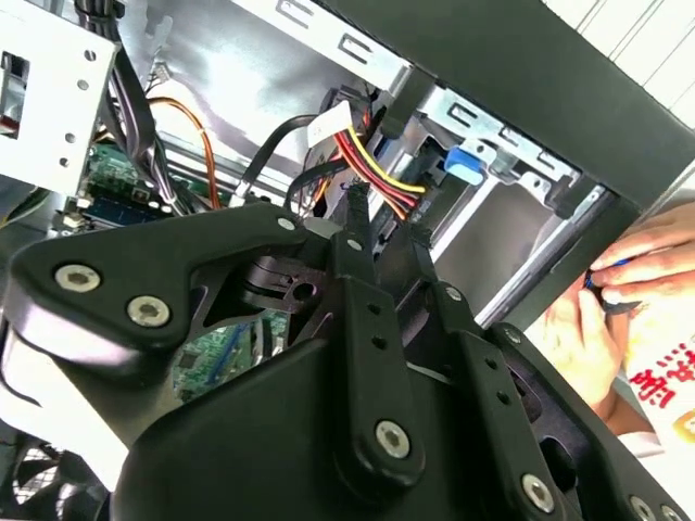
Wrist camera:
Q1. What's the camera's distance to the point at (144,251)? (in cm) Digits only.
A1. 7.8

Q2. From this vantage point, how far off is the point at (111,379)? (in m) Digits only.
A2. 0.066

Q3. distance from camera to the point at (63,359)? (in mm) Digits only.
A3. 65

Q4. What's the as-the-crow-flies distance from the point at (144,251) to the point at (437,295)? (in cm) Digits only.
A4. 7.6

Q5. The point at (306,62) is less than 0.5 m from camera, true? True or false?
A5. True.

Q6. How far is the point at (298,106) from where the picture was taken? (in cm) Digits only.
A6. 31.4

